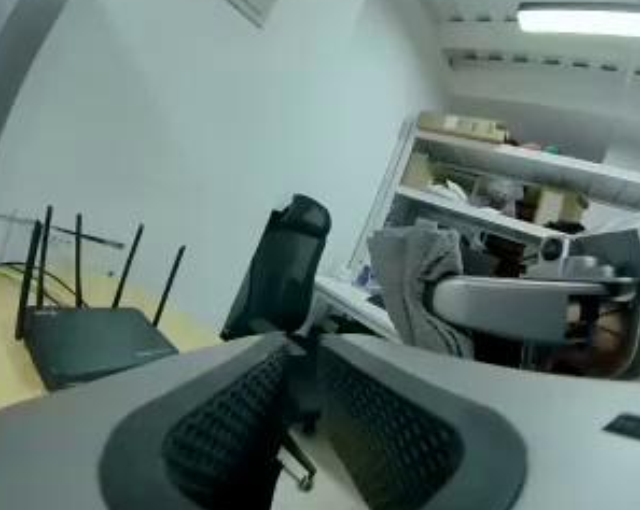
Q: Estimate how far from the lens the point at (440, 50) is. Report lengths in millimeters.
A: The z-distance from the camera to the point at (440, 50) is 2204 mm.
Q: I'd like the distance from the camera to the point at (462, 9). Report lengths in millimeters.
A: The camera is separated from the point at (462, 9) by 1871 mm.
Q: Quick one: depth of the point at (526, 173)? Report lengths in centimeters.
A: The point at (526, 173) appears at a camera distance of 199.5 cm.
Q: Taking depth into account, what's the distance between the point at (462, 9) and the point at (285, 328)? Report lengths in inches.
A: The actual distance between the point at (462, 9) and the point at (285, 328) is close to 99.2 in.
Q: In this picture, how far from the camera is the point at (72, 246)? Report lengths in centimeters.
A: The point at (72, 246) lies at roughly 75.4 cm from the camera.
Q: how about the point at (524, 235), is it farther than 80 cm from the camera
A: yes
